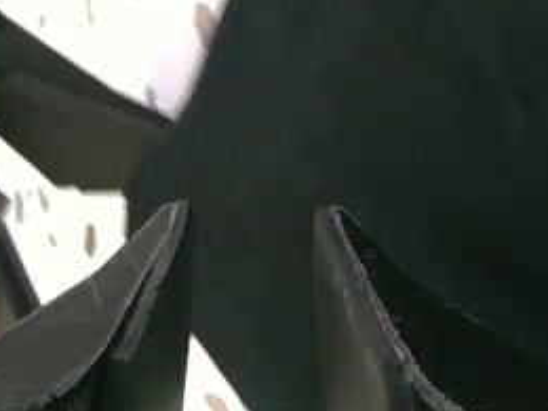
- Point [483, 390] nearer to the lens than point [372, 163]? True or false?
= True.
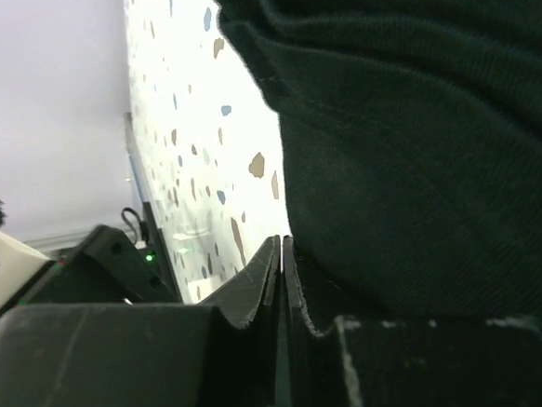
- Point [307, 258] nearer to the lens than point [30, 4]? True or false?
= True.
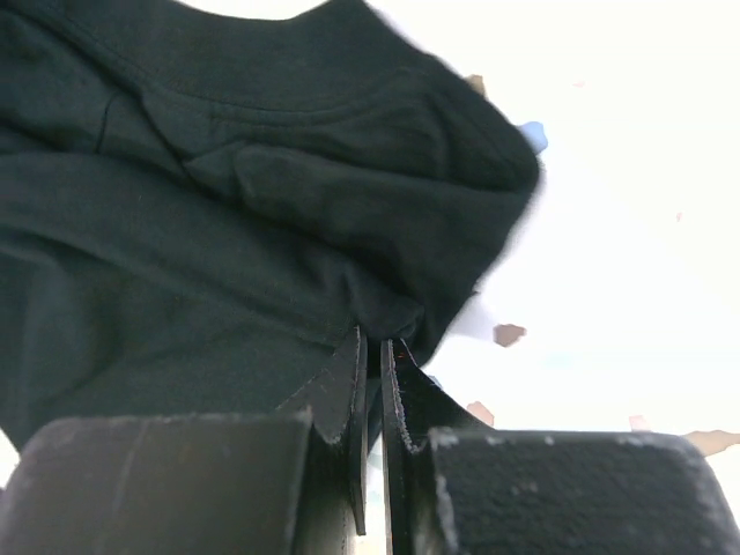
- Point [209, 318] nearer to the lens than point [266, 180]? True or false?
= False.
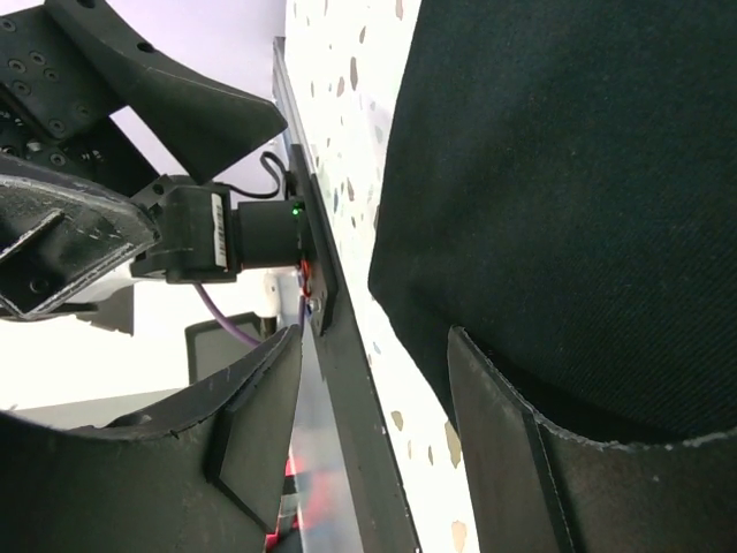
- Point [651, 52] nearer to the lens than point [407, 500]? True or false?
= True.
